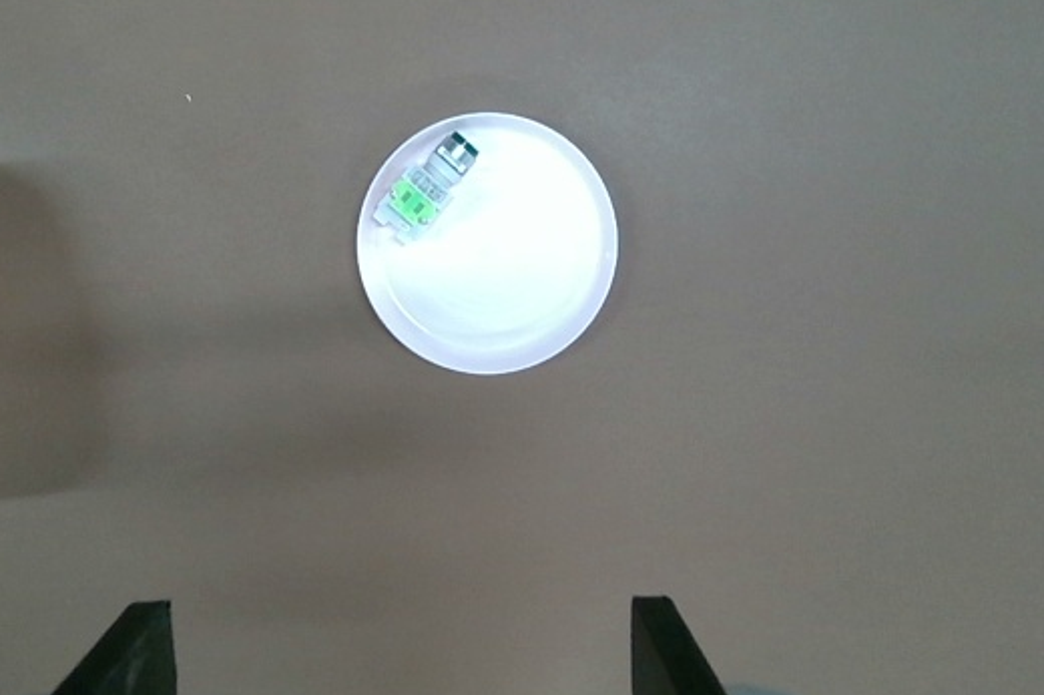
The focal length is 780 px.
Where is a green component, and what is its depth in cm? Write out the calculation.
Pixel: (412, 201)
Endpoints: (394, 186), (429, 221)
Span in pixels = √((429 − 394)² + (221 − 186)²) = 49 px
Physical span ≈ 3.4 cm
Distance from the camera = focal length × physical span ÷ span in pixels = 780 × 3.4 ÷ 49 = 54.1 cm
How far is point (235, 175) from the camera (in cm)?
56.7
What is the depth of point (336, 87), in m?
0.555
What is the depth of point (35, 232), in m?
0.579
